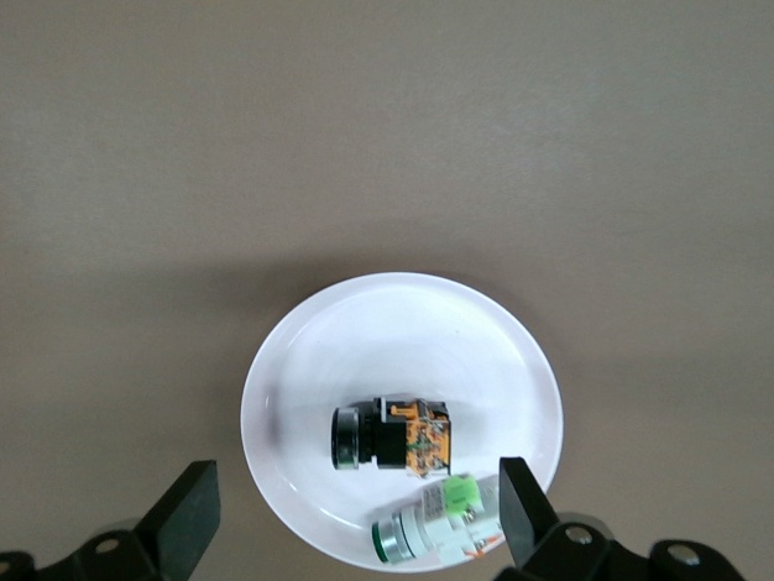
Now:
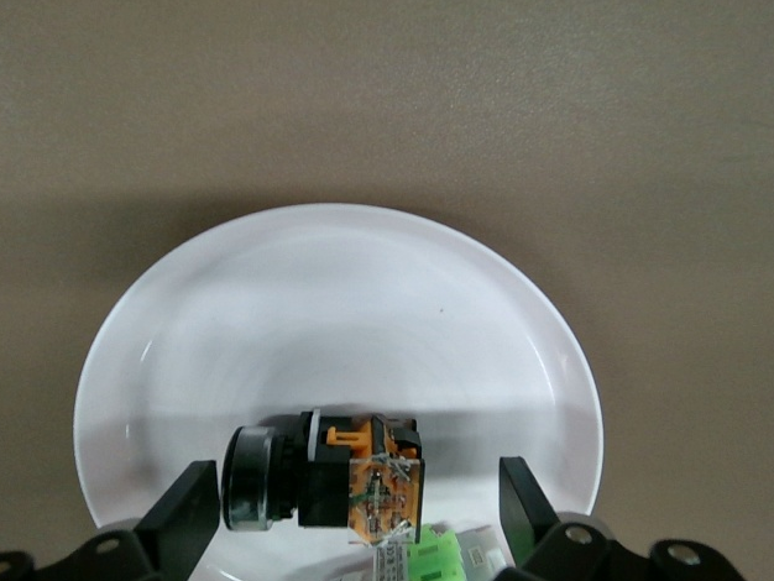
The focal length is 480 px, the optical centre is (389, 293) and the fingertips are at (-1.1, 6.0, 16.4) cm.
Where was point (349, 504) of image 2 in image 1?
[406, 450]
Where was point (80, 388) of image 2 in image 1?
[245, 388]
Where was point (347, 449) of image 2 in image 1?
[403, 417]
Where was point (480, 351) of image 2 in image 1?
[482, 356]
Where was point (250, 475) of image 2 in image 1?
[347, 434]
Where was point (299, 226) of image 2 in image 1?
[370, 285]
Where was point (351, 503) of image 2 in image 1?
[408, 449]
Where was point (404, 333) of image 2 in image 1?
[435, 346]
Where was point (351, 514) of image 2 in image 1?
[408, 456]
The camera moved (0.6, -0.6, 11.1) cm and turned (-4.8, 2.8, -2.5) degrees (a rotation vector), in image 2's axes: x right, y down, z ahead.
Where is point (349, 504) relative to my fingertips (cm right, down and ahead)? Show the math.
Match in image 1: (406, 450)
Lens distortion: small
Without the rotation = (406, 450) rotated by (4.8, -2.8, 2.5) degrees = (377, 407)
Disparity in y = 407 − 504 = -97 px
Pixels from centre = 407 − 293 = 114 px
Depth = (focal length × move down − pixels from centre × move ahead) ÷ disparity = (480 × (-0.6) − 114 × 11.1) ÷ (-97) = (-288 − 1265.4) ÷ (-97) = -1553.4 ÷ (-97) = 16.0 cm
Right of the camera = (x − centre x) × depth ÷ focal length = (349 − 389) × 16.0 ÷ 480 = -1.3 cm
Down from the camera = (y − centre y) × depth ÷ focal length = (504 − 293) × 16.0 ÷ 480 = 7.0 cm
From the fingertips = (right, down, depth) − fingertips = (-1.3, 7.0, 16.0) − (-1.1, 6.0, 16.4) = (-0.2, 1.0, -0.4) cm
Between the fingers? maybe
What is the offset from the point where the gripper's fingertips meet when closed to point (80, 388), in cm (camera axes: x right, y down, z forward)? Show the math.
Match in image 1: (245, 388)
Lens distortion: small
Without the rotation = (245, 388) rotated by (4.8, -2.8, 2.5) degrees = (218, 341)
Disparity in x = 218 − 80 = 138 px
Pixels from centre = 218 − 389 = -171 px
Depth = (focal length × move right − pixels from centre × move ahead) ÷ disparity = (480 × 0.6 − (-171) × 11.1) ÷ 138 = (288 − (-1898.1)) ÷ 138 = 2186.1 ÷ 138 = 15.8 cm
Right of the camera = (x − centre x) × depth ÷ focal length = (80 − 389) × 15.8 ÷ 480 = -10.2 cm
Down from the camera = (y − centre y) × depth ÷ focal length = (388 − 293) × 15.8 ÷ 480 = 3.1 cm
From the fingertips = (right, down, depth) − fingertips = (-10.2, 3.1, 15.8) − (-1.1, 6.0, 16.4) = (-9.1, -2.9, -0.6) cm
Between the fingers? no
